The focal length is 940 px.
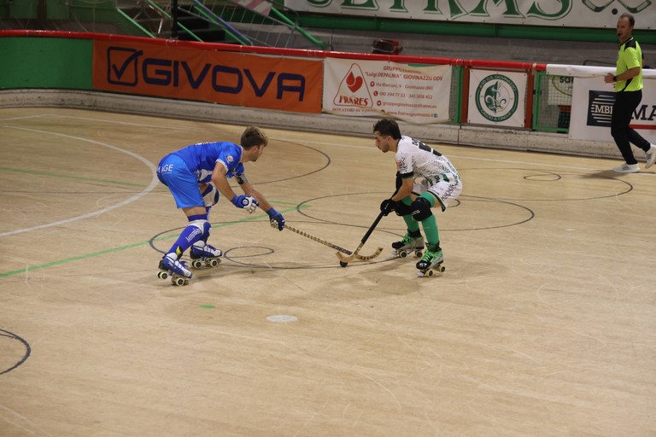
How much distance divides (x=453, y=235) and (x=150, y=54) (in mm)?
10623

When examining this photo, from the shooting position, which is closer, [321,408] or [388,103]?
[321,408]

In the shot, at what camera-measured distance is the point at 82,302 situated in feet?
25.8

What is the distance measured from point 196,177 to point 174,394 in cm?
318

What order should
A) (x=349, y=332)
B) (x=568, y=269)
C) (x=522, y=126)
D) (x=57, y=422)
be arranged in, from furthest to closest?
(x=522, y=126), (x=568, y=269), (x=349, y=332), (x=57, y=422)

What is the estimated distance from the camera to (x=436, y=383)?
20.6 ft

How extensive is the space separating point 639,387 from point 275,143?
10993 mm

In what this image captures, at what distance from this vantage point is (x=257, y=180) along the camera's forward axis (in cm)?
1348

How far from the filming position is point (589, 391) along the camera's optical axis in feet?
20.4

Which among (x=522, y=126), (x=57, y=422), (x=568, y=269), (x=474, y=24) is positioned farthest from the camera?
(x=474, y=24)

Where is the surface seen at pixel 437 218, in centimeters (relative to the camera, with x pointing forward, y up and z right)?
(1130, -1, 133)

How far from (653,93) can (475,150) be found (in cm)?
310

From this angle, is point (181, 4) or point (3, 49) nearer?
point (3, 49)

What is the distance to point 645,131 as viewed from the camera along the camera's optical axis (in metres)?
15.2

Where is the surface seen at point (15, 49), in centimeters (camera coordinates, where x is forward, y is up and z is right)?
(1958, 353, -653)

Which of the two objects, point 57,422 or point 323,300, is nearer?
point 57,422

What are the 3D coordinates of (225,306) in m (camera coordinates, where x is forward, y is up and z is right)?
(7.86, -0.74, -0.86)

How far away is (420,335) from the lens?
7238mm

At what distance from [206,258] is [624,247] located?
4485 mm

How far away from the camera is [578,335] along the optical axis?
734 centimetres

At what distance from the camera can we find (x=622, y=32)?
545 inches

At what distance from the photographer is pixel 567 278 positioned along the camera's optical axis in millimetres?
8883

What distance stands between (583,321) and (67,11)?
16.9 metres
